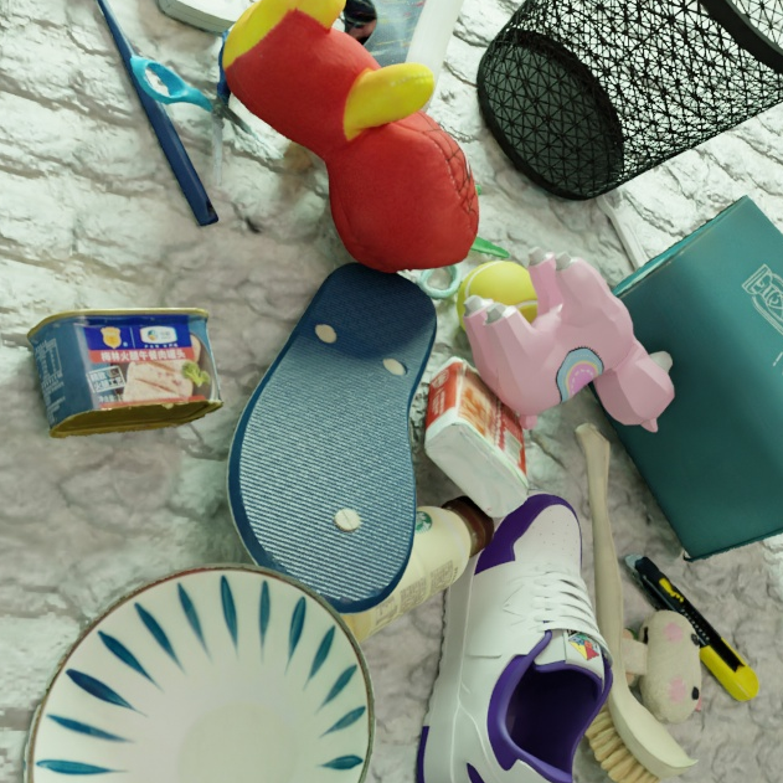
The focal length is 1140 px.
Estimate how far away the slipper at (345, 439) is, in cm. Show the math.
Opposite edges: (370, 268), (334, 608)
Real span across the view ≈ 21.5 cm
Span in pixels = √((370 − 334)² + (608 − 268)²) = 342 px
Depth = focal length × real span / span in pixels = 1140 × 21.5 / 342 = 71.7 cm
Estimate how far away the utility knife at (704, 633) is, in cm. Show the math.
Opposite edges: (633, 554), (753, 698)
Real span across the view ≈ 15.3 cm
Span in pixels = √((753 − 633)² + (698 − 554)²) = 187 px
Depth = focal length × real span / span in pixels = 1140 × 15.3 / 187 = 93.3 cm
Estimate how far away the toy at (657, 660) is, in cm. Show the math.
Opposite edges: (666, 610), (666, 723)
Real span across the view ≈ 8.7 cm
Span in pixels = 723 − 610 = 113 px
Depth = focal length × real span / span in pixels = 1140 × 8.7 / 113 = 87.8 cm
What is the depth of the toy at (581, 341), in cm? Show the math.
Opposite edges: (530, 257), (654, 432)
Real span across the view ≈ 15.2 cm
Span in pixels = √((654 − 530)² + (432 − 257)²) = 214 px
Depth = focal length × real span / span in pixels = 1140 × 15.2 / 214 = 81.0 cm
